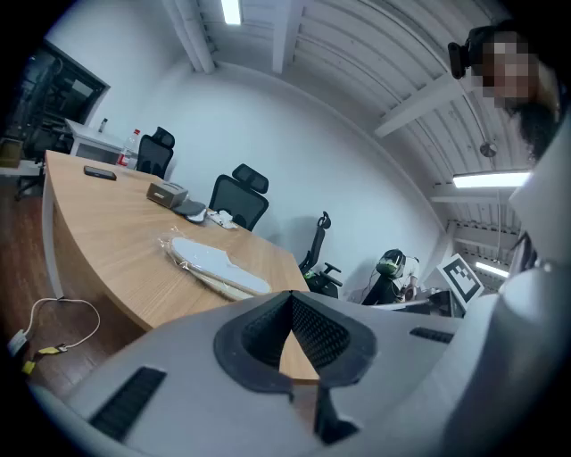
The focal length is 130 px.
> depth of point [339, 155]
The range from the camera to point [339, 155] is 1.70m.
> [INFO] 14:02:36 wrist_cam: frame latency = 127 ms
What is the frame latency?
127 ms
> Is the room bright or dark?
Bright
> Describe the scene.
A wide fisheye view shows an office-like room with a wooden table, black office chairs and a white wall. On the table are a flat pale item in clear plastic, a small box and a dark phone-like object. Part of a grey gripper fills the foreground, and a person is partly visible at the upper right.
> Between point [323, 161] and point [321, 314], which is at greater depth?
Out of point [323, 161] and point [321, 314], the one further from the camera is point [323, 161].
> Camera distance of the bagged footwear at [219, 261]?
The bagged footwear at [219, 261] sits 0.31m from the camera.
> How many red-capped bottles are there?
One
